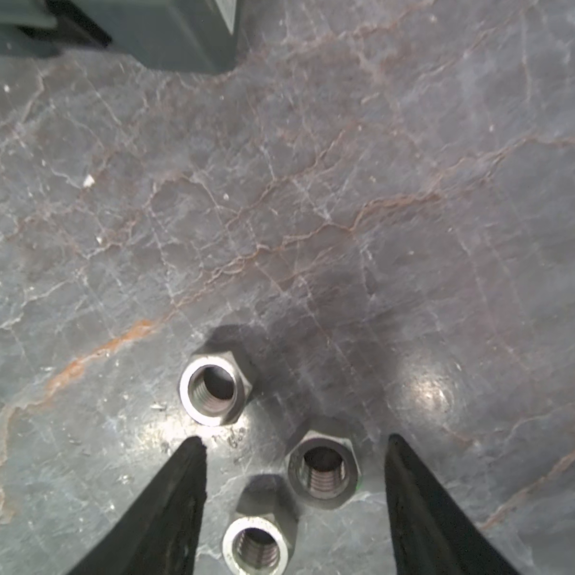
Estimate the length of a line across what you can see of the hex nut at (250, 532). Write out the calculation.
Actual size ~ 2.5 cm
Opposite edges: (224, 532), (296, 532)
Size in the image = 296 - 224 = 72 px
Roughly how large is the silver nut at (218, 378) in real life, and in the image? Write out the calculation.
Actual size ~ 2.7 cm
Opposite edges: (197, 421), (234, 347)
Size in the image = sqrt((234 - 197)**2 + (421 - 347)**2) = 83 px
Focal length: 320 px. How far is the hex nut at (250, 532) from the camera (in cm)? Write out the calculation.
Distance from the camera = focal length * actual size / size in the image = 320 * 2.5 / 72 = 11.1 cm
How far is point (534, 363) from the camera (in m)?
0.108
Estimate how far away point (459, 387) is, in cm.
11.1
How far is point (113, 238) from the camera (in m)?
0.122
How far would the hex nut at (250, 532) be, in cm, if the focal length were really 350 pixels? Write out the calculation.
Distance from the camera = focal length * actual size / size in the image = 350 * 2.5 / 72 = 12.2 cm
